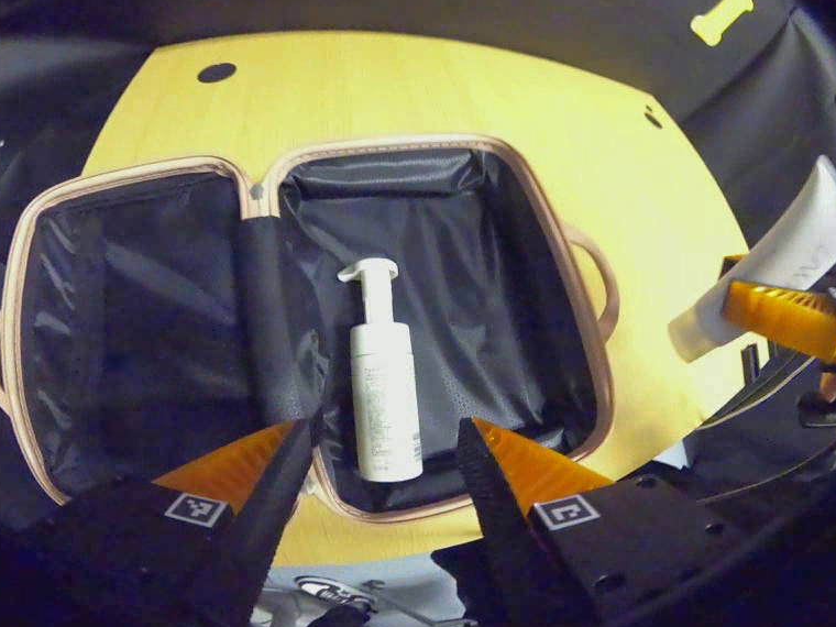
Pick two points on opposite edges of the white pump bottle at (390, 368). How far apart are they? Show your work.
Real size ≈ 4.5 cm
Edge pixels: (351, 373), (415, 366)
Size in pixels = sqrt((415 - 351)^2 + (373 - 366)^2) = 64 px
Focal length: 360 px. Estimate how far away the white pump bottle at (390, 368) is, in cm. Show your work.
Depth = focal length * real size / size in pixels = 360 * 4.5 / 64 = 25.3 cm
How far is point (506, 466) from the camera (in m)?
0.096
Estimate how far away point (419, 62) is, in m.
0.460
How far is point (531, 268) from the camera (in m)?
0.297
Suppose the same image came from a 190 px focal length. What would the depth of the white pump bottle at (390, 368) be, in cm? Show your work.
Depth = focal length * real size / size in pixels = 190 * 4.5 / 64 = 13.4 cm
